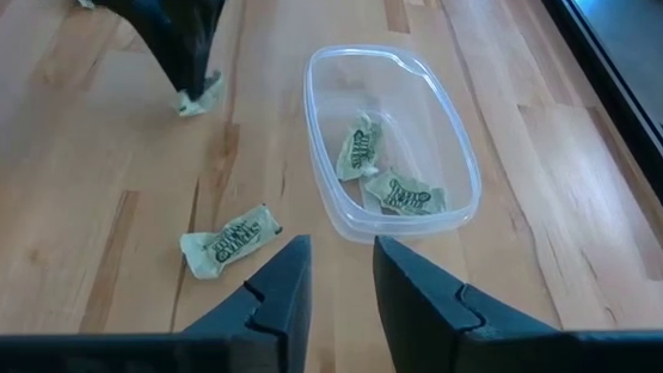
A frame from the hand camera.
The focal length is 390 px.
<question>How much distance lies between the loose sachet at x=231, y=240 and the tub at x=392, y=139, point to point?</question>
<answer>Roughly 0.147 meters</answer>
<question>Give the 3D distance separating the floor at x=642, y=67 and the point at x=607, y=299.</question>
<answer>Roughly 2.504 meters</answer>
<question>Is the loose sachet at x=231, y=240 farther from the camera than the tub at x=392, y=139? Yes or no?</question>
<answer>No</answer>
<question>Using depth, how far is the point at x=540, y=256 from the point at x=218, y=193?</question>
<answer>Roughly 0.220 meters</answer>
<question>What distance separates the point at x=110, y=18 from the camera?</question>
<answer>Roughly 0.319 meters</answer>
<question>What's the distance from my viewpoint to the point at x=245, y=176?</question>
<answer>Roughly 0.258 meters</answer>
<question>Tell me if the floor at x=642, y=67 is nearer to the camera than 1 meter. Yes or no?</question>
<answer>No</answer>
